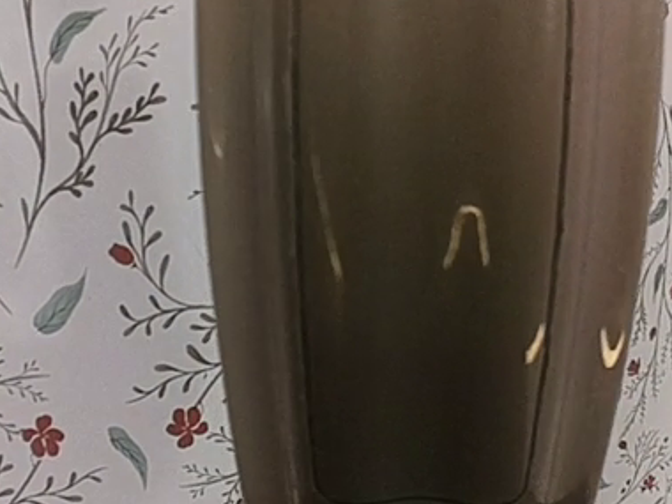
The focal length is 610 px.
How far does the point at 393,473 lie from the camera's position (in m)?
0.066

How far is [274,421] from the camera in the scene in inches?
2.65

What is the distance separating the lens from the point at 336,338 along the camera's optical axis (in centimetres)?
6.3

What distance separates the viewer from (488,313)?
0.197 feet

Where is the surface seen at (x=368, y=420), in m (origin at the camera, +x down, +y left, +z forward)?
(0.018, -0.003, 0.065)

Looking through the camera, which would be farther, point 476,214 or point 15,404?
point 15,404

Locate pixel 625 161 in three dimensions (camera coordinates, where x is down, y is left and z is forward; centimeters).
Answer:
(-0.9, -3.0, 5.7)

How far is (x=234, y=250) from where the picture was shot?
0.063 m

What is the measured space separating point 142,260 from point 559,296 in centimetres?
20.2

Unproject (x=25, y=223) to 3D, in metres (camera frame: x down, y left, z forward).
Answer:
(-0.010, 0.123, 0.218)

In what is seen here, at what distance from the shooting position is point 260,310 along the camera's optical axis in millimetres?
64

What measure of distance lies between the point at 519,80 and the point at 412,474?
0.147ft

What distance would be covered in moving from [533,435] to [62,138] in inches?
8.33

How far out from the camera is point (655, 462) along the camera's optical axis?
1.153 ft

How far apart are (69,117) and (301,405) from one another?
0.641ft

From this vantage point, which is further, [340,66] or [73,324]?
[73,324]

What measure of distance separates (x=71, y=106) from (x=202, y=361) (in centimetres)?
11.6

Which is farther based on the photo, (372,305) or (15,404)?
(15,404)

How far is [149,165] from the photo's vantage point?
231 mm

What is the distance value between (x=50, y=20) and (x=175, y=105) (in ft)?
0.207

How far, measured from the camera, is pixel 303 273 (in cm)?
6.1
